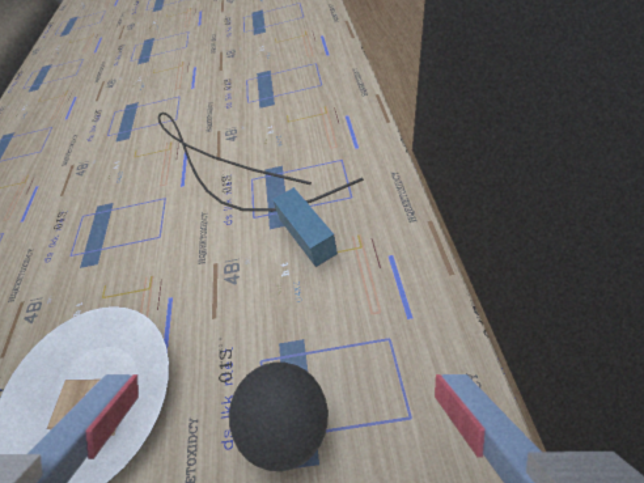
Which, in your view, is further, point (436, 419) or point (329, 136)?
point (329, 136)

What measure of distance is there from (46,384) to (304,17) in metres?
0.647

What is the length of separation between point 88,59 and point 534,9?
0.827 m

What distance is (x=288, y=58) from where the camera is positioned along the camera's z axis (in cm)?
57.2

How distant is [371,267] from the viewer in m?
0.343

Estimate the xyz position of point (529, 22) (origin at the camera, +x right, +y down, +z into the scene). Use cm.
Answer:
(37.7, -40.1, 70.5)

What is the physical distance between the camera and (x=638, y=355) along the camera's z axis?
0.616 meters

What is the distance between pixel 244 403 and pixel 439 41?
1207 millimetres

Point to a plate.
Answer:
(85,357)

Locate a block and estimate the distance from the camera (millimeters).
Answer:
[305,227], 337 millimeters

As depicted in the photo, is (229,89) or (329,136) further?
(229,89)

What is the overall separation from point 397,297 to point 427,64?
1176mm

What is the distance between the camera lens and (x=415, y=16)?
91.70 inches

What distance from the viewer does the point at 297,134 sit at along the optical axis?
465mm

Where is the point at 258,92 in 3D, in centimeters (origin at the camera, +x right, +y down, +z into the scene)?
(-9.4, -21.7, 53.1)

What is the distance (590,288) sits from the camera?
27.25 inches

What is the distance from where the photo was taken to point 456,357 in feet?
0.949

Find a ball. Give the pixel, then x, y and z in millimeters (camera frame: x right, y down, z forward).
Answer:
[278, 416], at (-27, 104, 218)

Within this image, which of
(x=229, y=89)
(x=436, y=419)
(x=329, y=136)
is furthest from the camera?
(x=229, y=89)

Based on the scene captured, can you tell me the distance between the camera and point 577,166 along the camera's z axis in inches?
25.98
